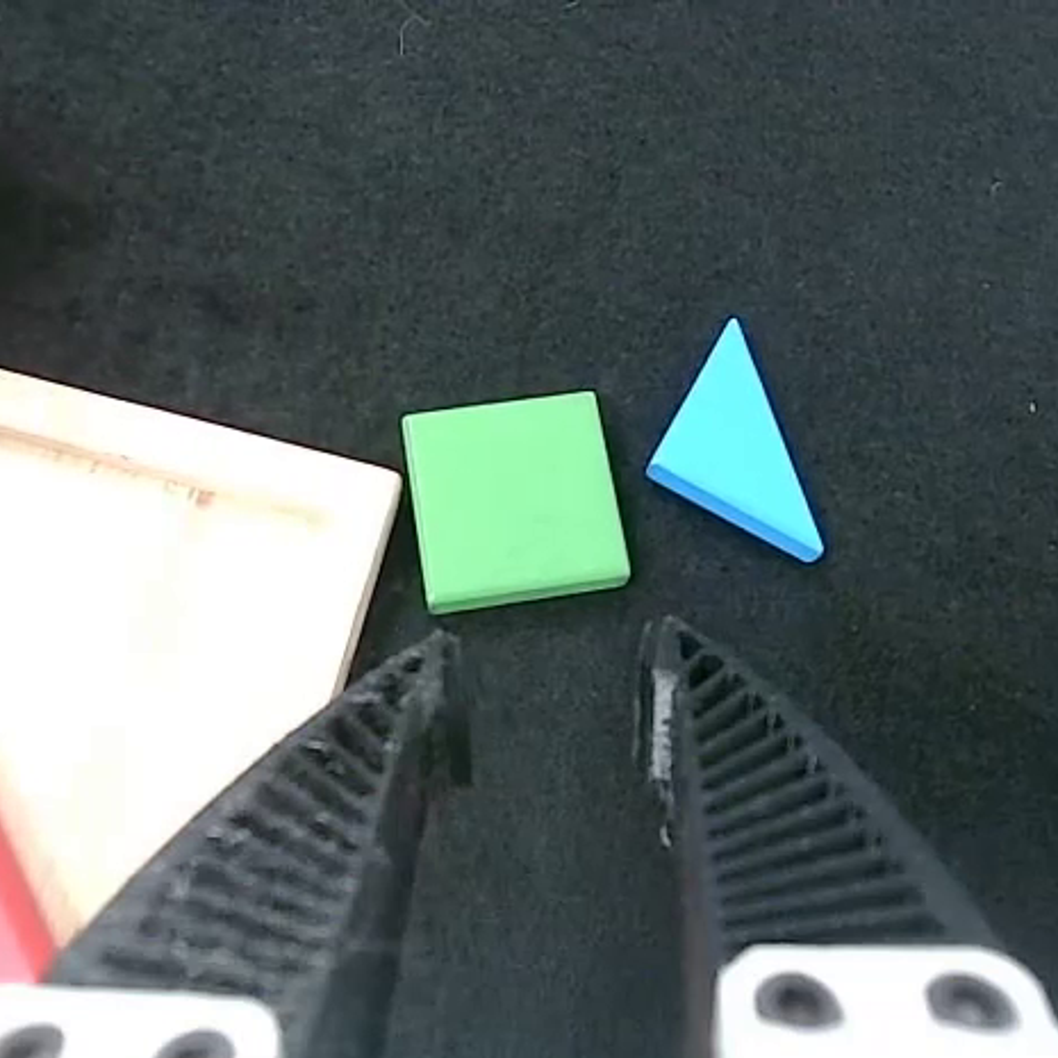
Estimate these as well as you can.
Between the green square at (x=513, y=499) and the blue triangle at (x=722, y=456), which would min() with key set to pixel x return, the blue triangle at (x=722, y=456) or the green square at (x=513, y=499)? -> the green square
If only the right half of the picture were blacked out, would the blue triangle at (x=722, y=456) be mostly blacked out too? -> yes
